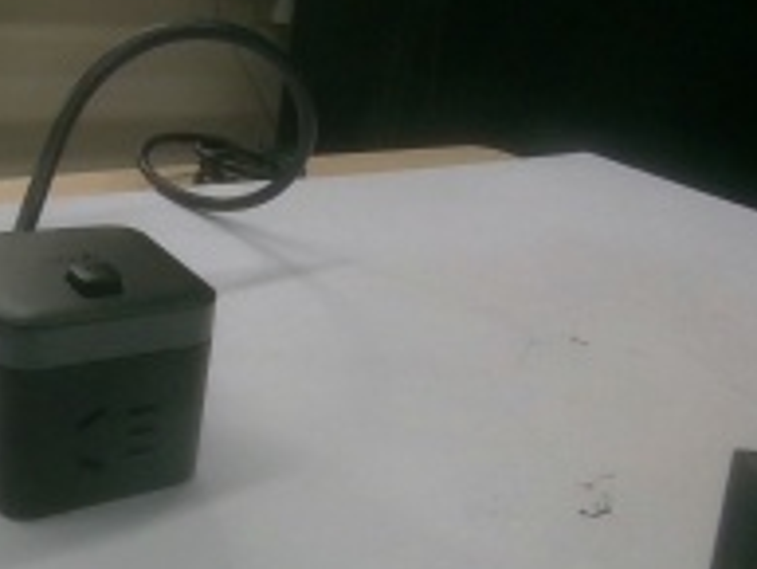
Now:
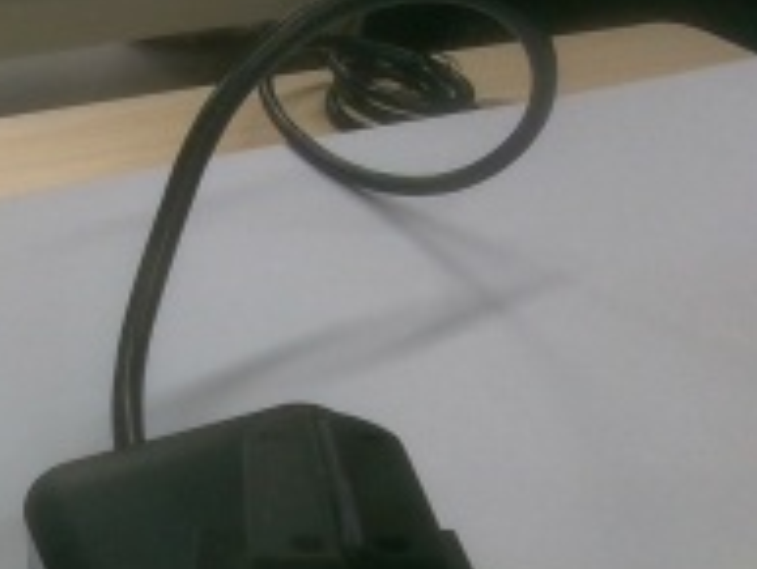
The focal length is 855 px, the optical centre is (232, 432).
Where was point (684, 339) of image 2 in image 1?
[432, 292]
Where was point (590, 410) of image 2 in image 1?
[355, 321]
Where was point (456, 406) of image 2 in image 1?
[258, 315]
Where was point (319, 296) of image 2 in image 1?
hidden
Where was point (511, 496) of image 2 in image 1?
[290, 356]
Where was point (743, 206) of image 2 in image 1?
[494, 231]
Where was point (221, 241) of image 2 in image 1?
hidden
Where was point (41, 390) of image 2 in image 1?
out of view
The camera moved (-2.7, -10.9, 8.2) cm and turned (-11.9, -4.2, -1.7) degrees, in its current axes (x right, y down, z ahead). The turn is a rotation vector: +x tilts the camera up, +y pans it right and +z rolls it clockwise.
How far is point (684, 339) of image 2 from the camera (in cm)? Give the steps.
Match in image 1: (432, 292)
Lens distortion: small
Without the rotation = (432, 292) rotated by (11.9, 4.2, 1.7) degrees = (521, 103)
Shift in y = 103 - 339 = -236 px
Pixels from centre = 103 - 432 = -329 px
Depth = (focal length * move down - pixels from centre * move ahead) / shift = (855 * (-10.9) - (-329) * 8.2) / (-236) = (-9319.5 - (-2697.8)) / (-236) = -6621.7 / (-236) = 28.1 cm
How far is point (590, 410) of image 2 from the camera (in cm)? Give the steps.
Match in image 1: (355, 321)
Lens distortion: small
Without the rotation = (355, 321) rotated by (11.9, 4.2, 1.7) degrees = (434, 135)
Shift in y = 135 - 410 = -275 px
Pixels from centre = 135 - 432 = -297 px
Depth = (focal length * move down - pixels from centre * move ahead) / shift = (855 * (-10.9) - (-297) * 8.2) / (-275) = (-9319.5 - (-2435.4)) / (-275) = -6884.1 / (-275) = 25.0 cm
